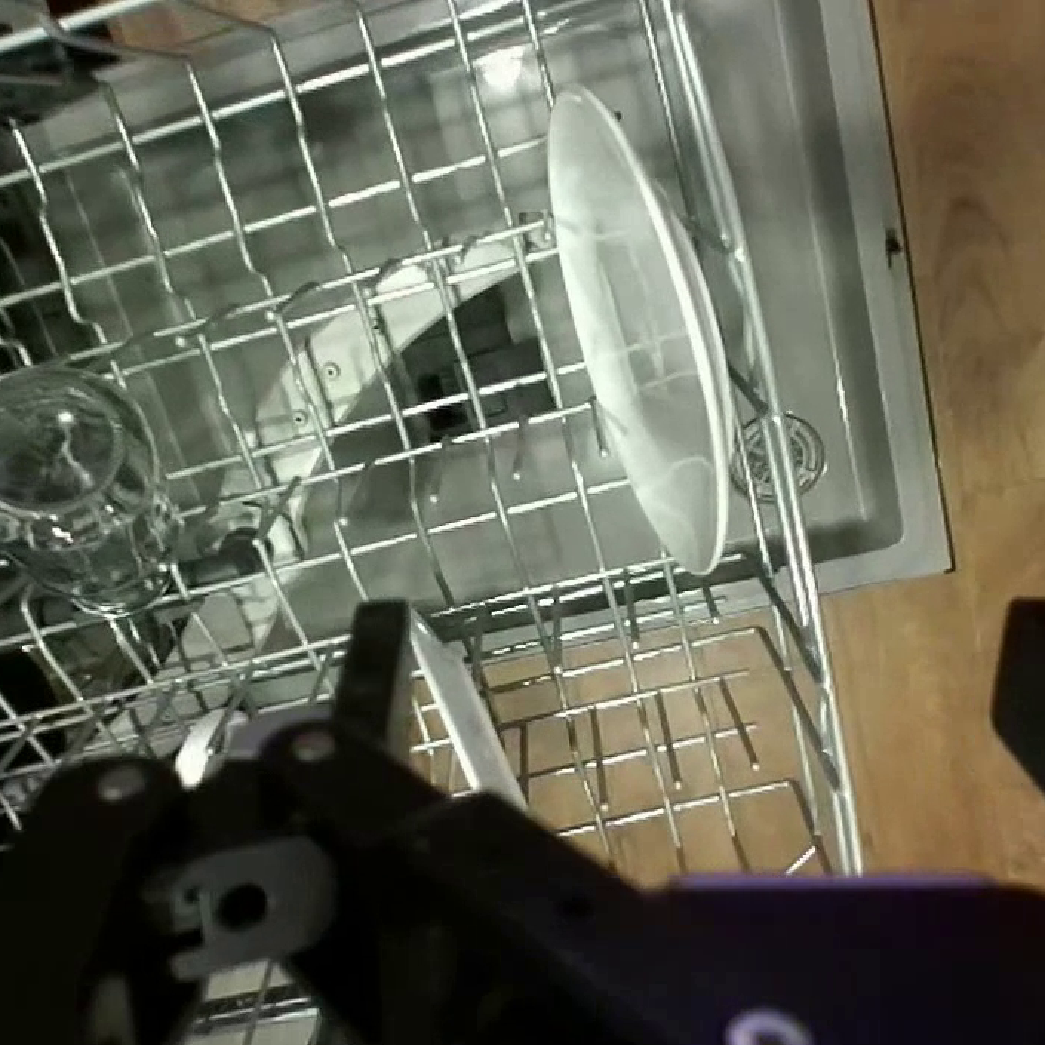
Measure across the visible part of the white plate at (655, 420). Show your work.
Physical size ≈ 18.5 cm
Opposite edges: (587, 92), (707, 570)
Size in the image = √((707 − 587)² + (570 − 92)²) = 493 px
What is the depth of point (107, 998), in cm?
8.3
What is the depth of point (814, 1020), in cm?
7.1
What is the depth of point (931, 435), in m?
0.923
